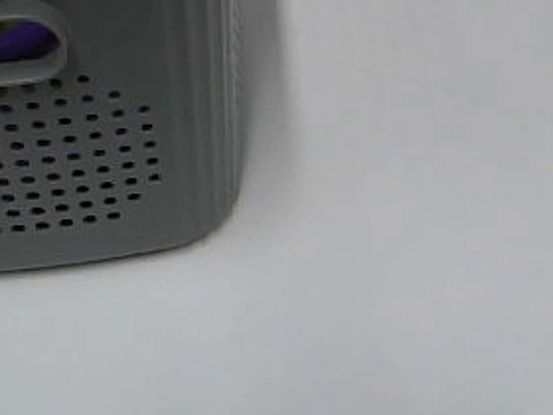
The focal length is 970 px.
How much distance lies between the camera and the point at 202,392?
0.391 m

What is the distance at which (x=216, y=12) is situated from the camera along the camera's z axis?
0.343 meters

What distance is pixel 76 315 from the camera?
41.8 centimetres

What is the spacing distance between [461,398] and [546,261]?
0.263ft

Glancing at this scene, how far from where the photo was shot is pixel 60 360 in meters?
0.403

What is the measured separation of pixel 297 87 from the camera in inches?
19.99

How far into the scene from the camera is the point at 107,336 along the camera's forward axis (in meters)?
0.410

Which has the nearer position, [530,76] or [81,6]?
[81,6]

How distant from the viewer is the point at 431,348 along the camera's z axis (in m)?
0.401

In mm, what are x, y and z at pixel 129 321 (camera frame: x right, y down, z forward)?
(-63, 49, 415)

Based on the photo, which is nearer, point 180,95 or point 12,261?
point 180,95

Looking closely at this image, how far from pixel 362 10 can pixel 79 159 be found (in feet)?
0.750

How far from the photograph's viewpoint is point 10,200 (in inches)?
15.27

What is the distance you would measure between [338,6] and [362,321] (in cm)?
21.1

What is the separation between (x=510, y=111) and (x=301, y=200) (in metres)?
0.119

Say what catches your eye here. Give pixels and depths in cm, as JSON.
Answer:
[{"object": "grey basket", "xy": [0, 89], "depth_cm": 34.1}]

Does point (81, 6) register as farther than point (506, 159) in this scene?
No

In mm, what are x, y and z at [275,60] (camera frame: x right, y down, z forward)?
(-1, -79, 523)
